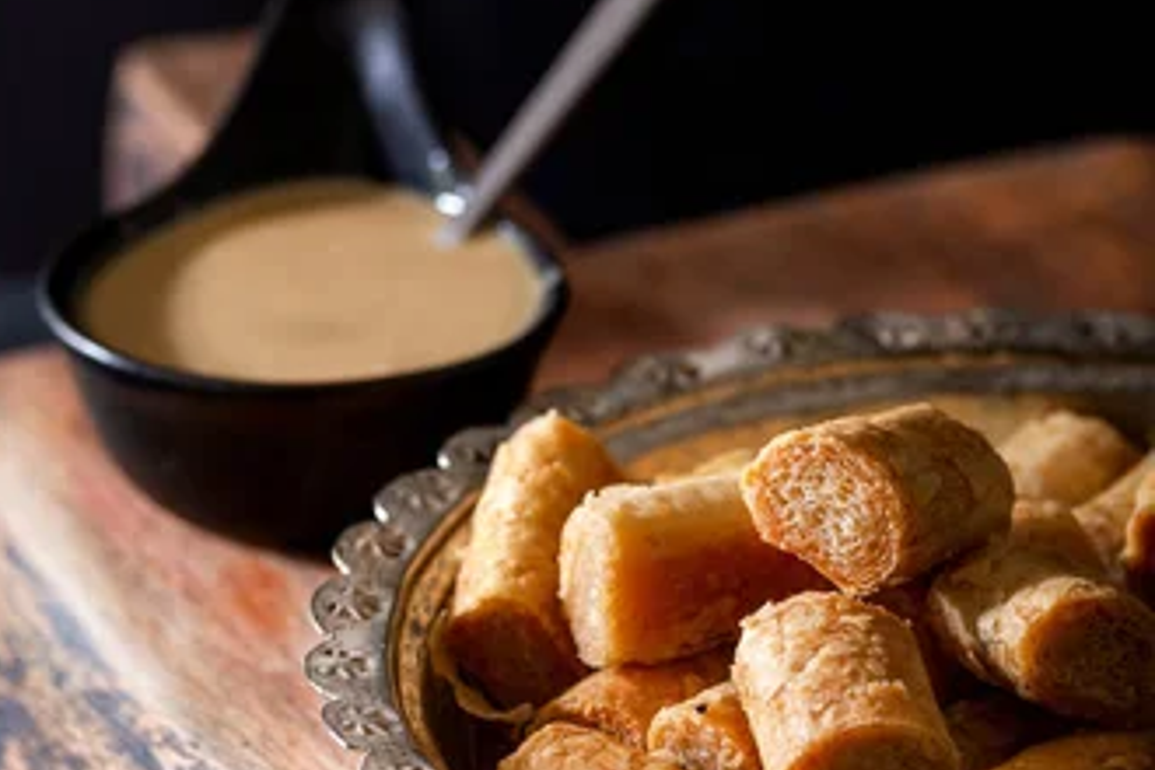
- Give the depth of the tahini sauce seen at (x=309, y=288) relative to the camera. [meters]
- around 0.722 m
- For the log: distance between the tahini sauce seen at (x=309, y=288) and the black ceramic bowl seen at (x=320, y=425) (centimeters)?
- around 5.4 cm
